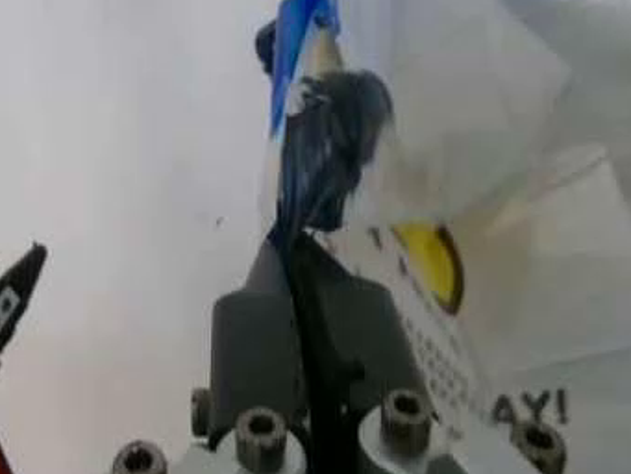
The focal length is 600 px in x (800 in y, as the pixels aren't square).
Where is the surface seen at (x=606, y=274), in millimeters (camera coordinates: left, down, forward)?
(-204, 21, 463)

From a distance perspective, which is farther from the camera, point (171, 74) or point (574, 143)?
point (171, 74)

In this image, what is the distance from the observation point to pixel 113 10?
1.918 feet

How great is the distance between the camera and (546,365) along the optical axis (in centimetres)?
48.9

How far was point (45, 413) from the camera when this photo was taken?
799 mm

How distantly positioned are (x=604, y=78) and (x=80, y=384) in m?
0.633

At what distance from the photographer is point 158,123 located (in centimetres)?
59.9

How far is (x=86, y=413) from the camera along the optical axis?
762 millimetres

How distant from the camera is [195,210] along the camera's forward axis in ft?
2.000

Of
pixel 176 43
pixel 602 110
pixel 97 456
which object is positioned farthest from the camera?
pixel 97 456

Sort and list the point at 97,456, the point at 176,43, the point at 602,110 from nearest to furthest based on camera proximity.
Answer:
the point at 602,110 → the point at 176,43 → the point at 97,456

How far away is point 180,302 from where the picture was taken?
649 mm

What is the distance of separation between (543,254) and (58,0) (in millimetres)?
497

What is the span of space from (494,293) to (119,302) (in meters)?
0.418

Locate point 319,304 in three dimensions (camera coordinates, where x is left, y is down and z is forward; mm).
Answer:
(0, 10, 119)

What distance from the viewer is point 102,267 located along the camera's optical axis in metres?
0.682

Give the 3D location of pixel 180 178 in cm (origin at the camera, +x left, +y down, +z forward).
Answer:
(14.0, -4.5, 60.8)

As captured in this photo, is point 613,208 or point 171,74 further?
point 171,74

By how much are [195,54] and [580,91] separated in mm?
321

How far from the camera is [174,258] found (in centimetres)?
63.6

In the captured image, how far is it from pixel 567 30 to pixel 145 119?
0.383 m

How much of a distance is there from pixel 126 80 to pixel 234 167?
13.5 centimetres

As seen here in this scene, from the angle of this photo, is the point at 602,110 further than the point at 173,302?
No
